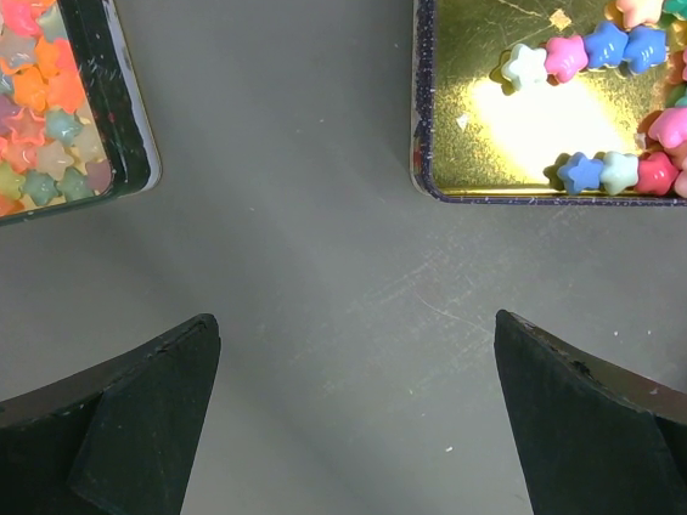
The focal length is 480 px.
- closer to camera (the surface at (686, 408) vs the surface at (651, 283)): The surface at (686, 408).
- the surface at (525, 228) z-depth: 28 centimetres.
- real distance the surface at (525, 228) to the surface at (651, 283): 9 centimetres.
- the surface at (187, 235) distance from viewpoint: 29 centimetres.
